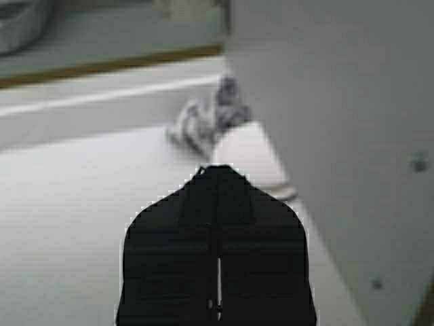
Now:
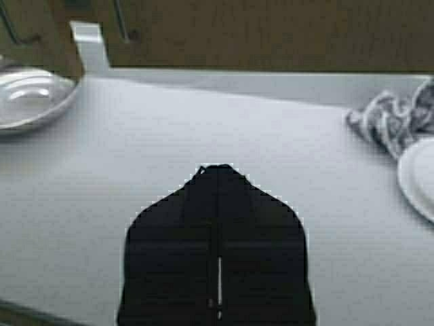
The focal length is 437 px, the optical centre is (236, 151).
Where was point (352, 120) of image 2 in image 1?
[170, 133]
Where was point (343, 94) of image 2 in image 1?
[154, 113]
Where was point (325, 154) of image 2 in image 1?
[154, 170]
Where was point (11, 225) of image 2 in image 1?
out of view
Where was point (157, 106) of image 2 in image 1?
out of view
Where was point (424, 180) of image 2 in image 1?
[238, 165]
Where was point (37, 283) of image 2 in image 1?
out of view
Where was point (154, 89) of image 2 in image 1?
out of view
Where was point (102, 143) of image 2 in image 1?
out of view
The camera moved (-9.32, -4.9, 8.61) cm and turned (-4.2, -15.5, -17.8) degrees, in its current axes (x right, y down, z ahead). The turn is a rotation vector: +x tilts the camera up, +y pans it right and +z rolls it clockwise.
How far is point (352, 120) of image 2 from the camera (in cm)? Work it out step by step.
Match in image 1: (170, 133)
Lens distortion: small
Without the rotation = (170, 133) rotated by (4.2, 15.5, 17.8) degrees = (301, 100)
Shift in x = 301 - 352 = -51 px
Pixels from centre = 301 - 236 = 65 px
Depth = (focal length * move right - pixels from centre * move ahead) / shift = (437 * (-9.32) - 65 * 8.61) / (-51) = (-4072.84 - 559.65) / (-51) = -4632.49 / (-51) = 90.8 cm
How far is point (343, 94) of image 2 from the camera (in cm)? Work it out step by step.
Match in image 1: (154, 113)
Lens distortion: small
Without the rotation = (154, 113) rotated by (4.2, 15.5, 17.8) degrees = (292, 76)
Shift in x = 292 - 343 = -51 px
Pixels from centre = 292 - 236 = 56 px
Depth = (focal length * move right - pixels from centre * move ahead) / shift = (437 * (-9.32) - 56 * 8.61) / (-51) = (-4072.84 - 482.16) / (-51) = -4555 / (-51) = 89.3 cm
